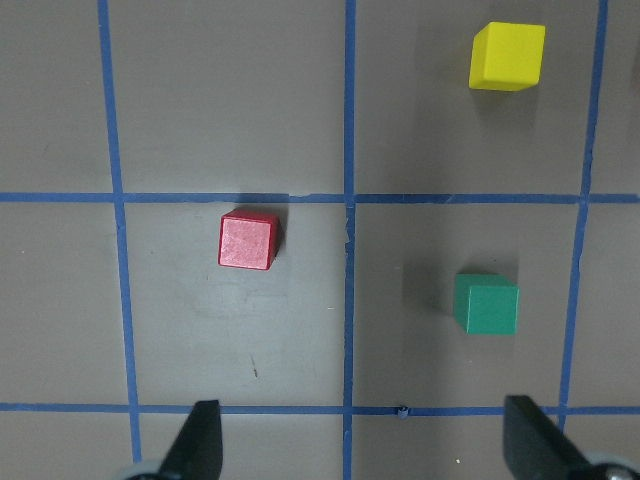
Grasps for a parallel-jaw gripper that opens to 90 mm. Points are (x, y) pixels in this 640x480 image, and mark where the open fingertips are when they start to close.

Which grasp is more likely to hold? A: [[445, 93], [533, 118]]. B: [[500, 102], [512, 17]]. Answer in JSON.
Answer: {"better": "B", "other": "misses"}

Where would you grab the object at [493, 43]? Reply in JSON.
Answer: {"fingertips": [[454, 71], [548, 45]]}

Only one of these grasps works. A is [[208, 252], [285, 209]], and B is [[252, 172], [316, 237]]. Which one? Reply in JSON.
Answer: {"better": "A", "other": "slips"}

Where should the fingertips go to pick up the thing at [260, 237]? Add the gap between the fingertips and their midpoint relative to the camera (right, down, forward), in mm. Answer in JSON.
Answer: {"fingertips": [[214, 233], [285, 241]], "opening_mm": 70, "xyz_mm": [-78, -2, 466]}

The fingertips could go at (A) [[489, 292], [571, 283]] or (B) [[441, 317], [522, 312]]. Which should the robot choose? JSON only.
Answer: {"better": "B", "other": "finger_hits_object"}

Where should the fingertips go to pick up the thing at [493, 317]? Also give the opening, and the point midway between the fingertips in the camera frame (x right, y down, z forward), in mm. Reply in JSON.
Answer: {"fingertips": [[445, 316], [518, 282]], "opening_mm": 80, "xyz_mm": [156, 60, 474]}

